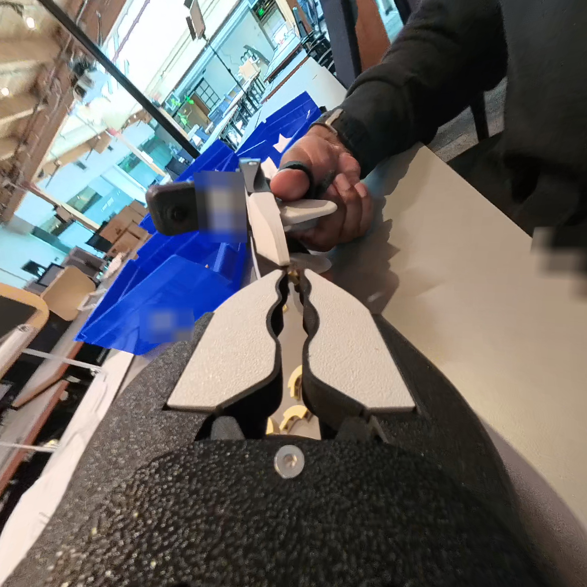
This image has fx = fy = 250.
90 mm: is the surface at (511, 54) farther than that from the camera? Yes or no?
Yes
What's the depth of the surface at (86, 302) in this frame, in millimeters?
1757 mm, roughly.
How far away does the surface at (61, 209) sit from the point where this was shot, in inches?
It's roughly 185 in from the lens.
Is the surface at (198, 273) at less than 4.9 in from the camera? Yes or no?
No
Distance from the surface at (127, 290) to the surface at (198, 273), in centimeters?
Around 30 cm, point to point.
